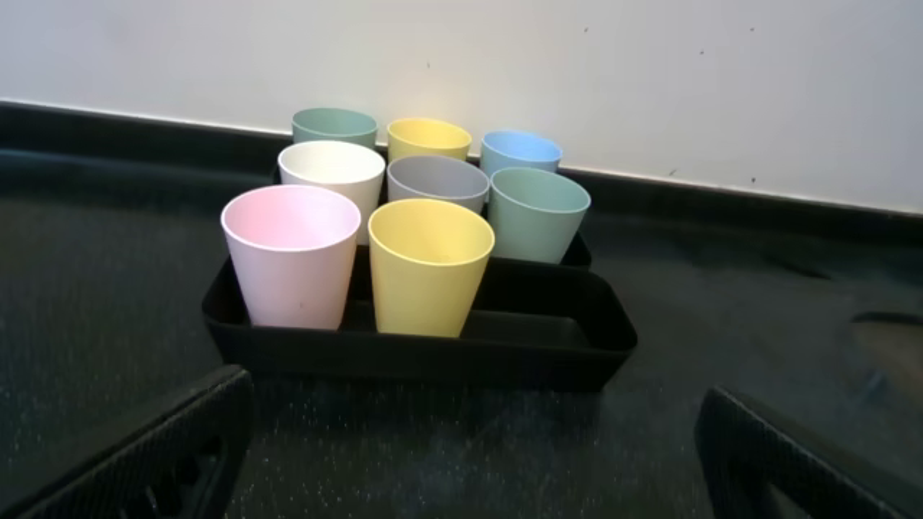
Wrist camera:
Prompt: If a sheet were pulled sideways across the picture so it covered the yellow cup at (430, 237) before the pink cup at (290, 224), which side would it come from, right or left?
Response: Right

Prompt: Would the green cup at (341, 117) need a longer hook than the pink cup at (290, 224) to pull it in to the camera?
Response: Yes

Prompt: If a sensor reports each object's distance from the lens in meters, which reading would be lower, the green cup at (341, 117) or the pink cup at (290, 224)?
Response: The pink cup

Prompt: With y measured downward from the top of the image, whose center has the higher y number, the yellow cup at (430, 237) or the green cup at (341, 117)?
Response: The yellow cup

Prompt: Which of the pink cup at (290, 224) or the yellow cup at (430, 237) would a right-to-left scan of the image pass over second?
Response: The pink cup

